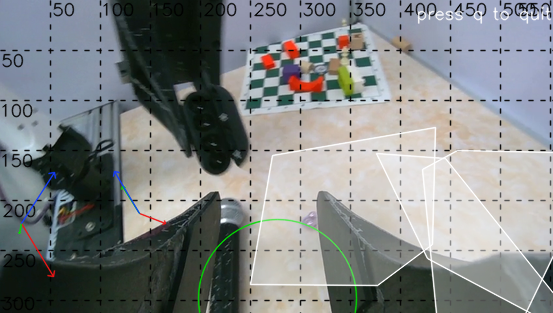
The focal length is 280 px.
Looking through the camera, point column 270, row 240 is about 43.7 centimetres away.
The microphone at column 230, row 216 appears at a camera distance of 42.6 centimetres.
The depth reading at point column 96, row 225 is 49.8 centimetres.
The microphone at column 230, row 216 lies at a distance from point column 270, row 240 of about 7.3 centimetres.
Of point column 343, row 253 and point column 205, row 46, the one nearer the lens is point column 343, row 253.
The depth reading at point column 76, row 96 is 71.5 centimetres.
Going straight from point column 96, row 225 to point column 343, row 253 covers 53.8 centimetres.
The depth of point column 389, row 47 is 70.5 centimetres.
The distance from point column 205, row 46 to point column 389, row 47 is 63.1 centimetres.
